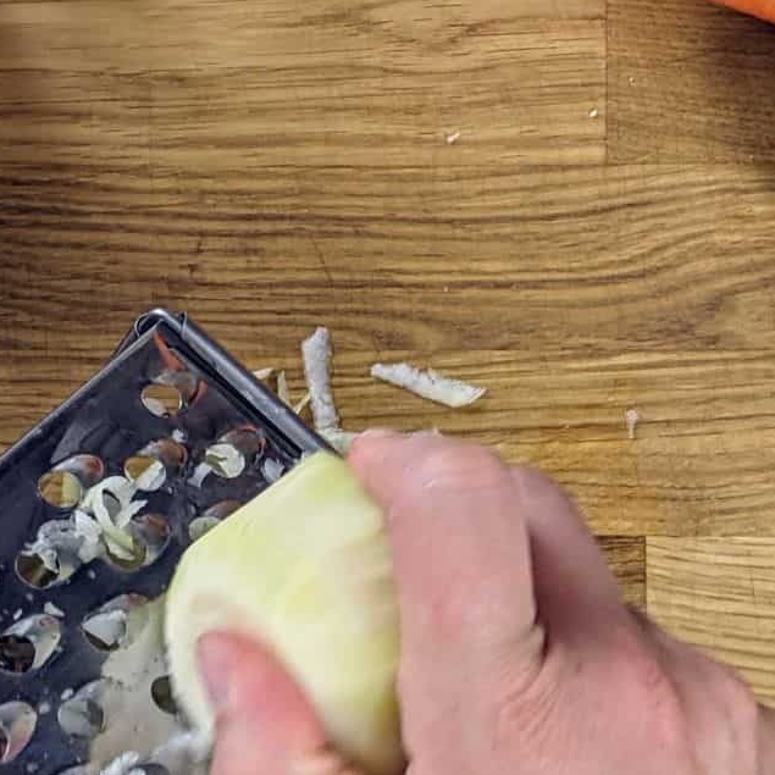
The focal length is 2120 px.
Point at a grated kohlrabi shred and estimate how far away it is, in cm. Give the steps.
Position in the image: (427, 383)
Endpoints: (369, 367), (479, 398)
Size in pixels = √((479 − 369)² + (398 − 367)²) = 114 px
True size ≈ 2.9 cm
Depth = focal length × true size / size in pixels = 2120 × 2.9 / 114 = 53.9 cm
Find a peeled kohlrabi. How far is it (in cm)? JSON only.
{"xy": [300, 607], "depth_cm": 42.5}
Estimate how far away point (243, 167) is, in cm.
53.9
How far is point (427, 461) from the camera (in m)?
0.409
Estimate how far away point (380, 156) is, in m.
0.539
